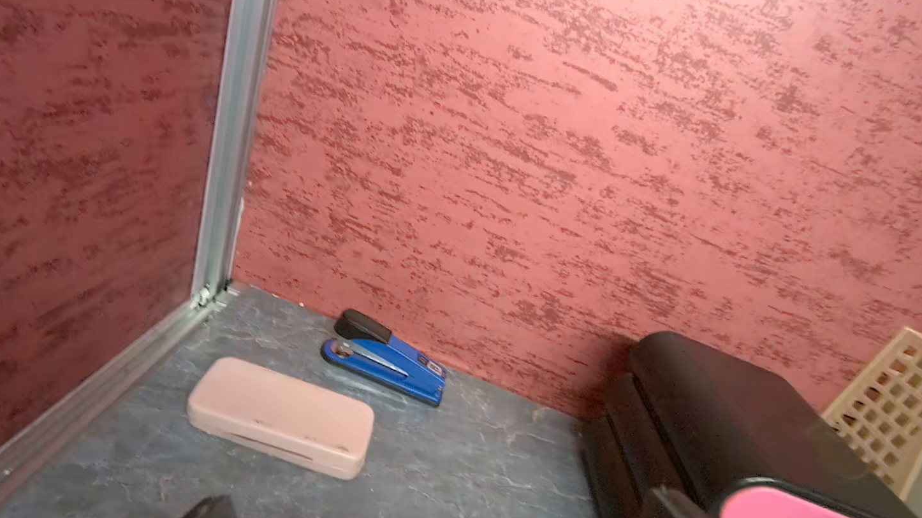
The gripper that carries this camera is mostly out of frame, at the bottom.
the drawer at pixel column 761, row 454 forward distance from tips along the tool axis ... 6.9in
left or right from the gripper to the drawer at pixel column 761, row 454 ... right
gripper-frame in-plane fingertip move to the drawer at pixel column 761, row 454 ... right 9.9in and down 7.2in
